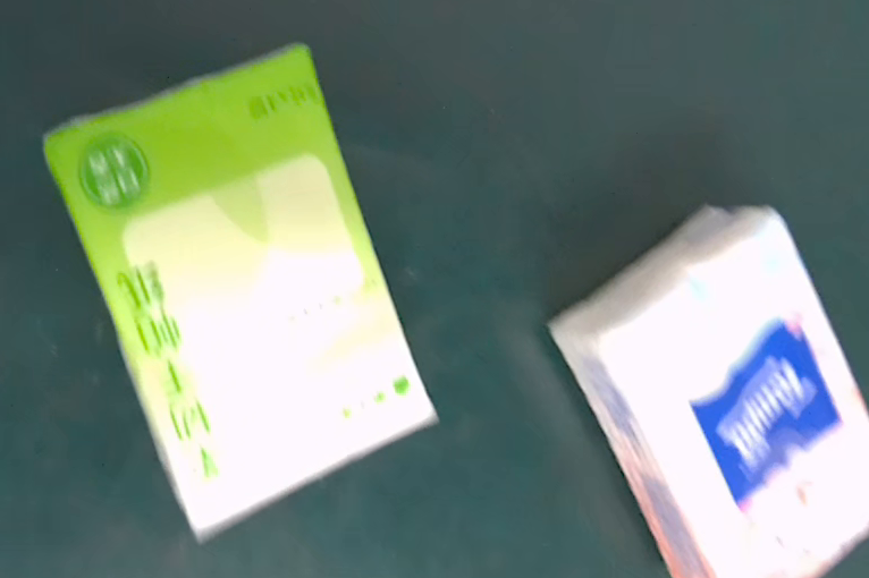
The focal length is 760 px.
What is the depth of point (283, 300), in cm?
14.2
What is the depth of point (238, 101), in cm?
13.8
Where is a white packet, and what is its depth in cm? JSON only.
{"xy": [726, 417], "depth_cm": 16.4}
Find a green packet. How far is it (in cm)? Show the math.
Position in the image: (238, 287)
Endpoints: (171, 89), (319, 476)
Size in pixels = √((319 - 171)² + (476 - 89)²) = 414 px
Real size ≈ 7.2 cm
Depth = focal length × real size / size in pixels = 760 × 7.2 / 414 = 13.2 cm
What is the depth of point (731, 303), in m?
0.164
